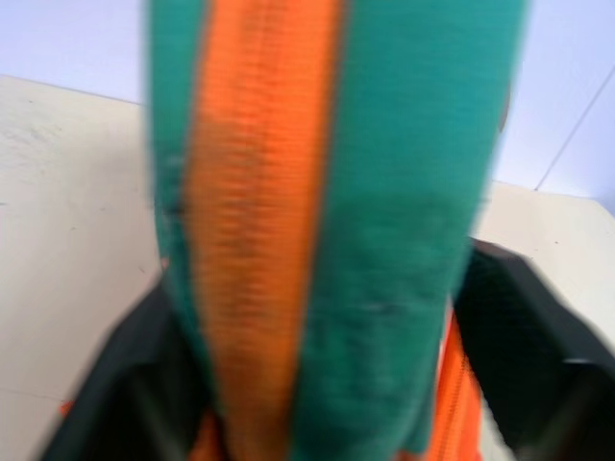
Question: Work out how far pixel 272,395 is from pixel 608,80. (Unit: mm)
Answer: 501

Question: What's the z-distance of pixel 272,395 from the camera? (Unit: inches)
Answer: 2.4

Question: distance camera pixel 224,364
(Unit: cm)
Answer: 6.1

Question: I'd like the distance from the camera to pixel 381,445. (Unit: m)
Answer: 0.064

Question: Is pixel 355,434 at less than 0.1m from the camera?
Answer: Yes.

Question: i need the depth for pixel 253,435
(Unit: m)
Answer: 0.066

